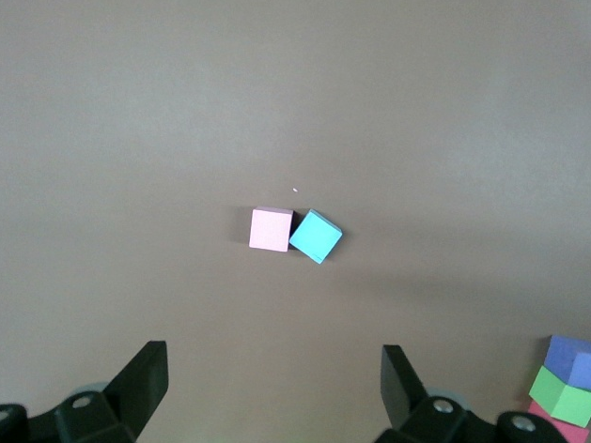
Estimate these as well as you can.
(1) I want to know how far pixel (538,198) is from the camera.
Solution: 0.595 m
(2) I want to know how far pixel (301,217) is from the camera.
Solution: 0.617 m
(3) I want to know how far pixel (409,428) is from the camera.
Solution: 0.093 m
(4) I want to know how far pixel (366,233) is from the camera.
Solution: 0.616 m
(5) I want to know how far pixel (324,84) is from the camera.
Solution: 0.585 m
(6) I want to know how far pixel (278,64) is from the camera.
Solution: 0.584 m
(7) From the viewpoint of this shot, is pixel (480,337) under 0.26 m away?
Solution: nope
(8) Compute the norm of the vector from pixel (409,428) to pixel (366,233).
Solution: 0.532 m
